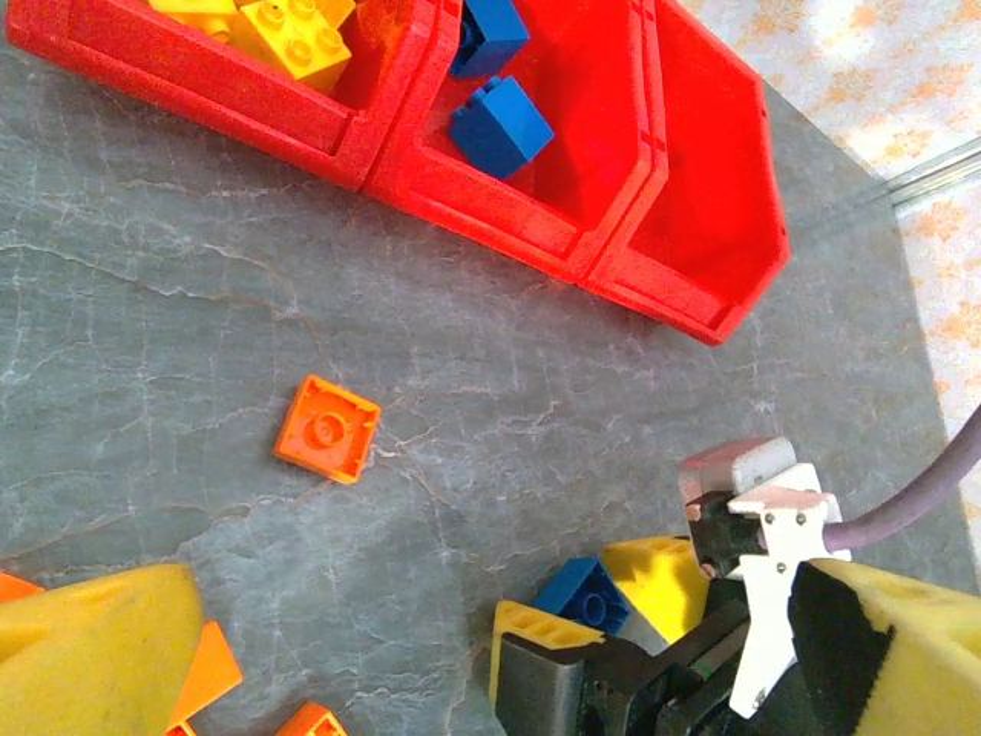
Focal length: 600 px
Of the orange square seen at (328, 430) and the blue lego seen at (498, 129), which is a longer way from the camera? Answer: Farther: the blue lego
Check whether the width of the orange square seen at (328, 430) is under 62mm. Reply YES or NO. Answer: YES
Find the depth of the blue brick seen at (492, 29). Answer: It's roughly 31cm from the lens.
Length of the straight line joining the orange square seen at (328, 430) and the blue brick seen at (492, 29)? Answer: roughly 23cm
